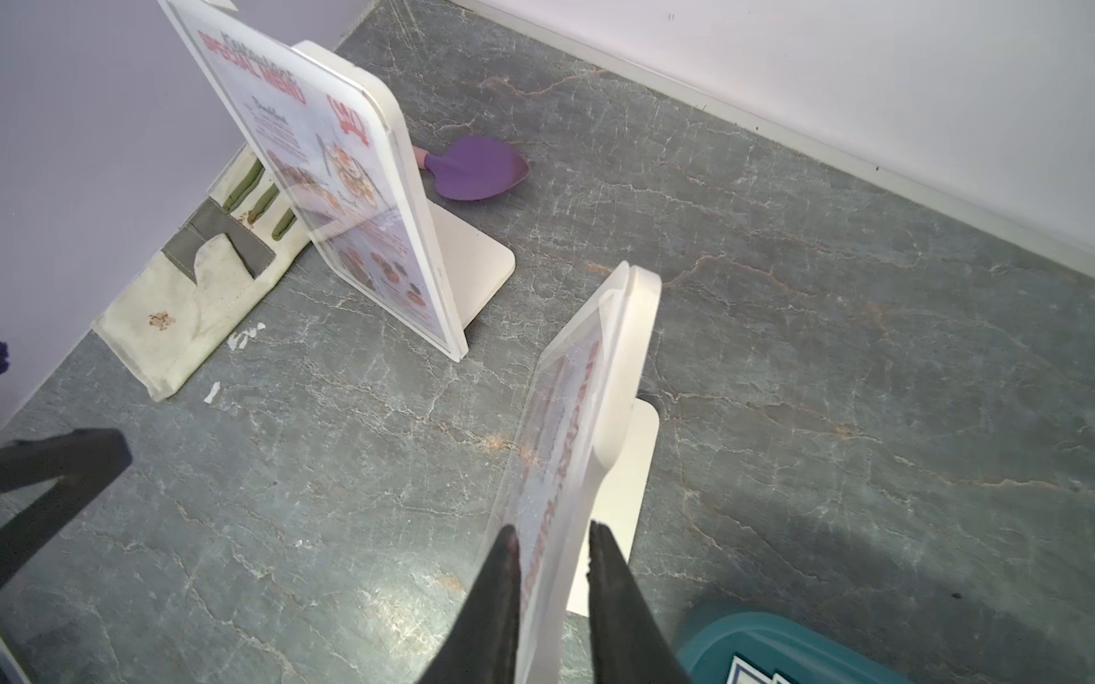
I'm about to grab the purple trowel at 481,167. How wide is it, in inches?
Around 3.7 inches.
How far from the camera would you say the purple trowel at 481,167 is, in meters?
Around 0.382 meters.
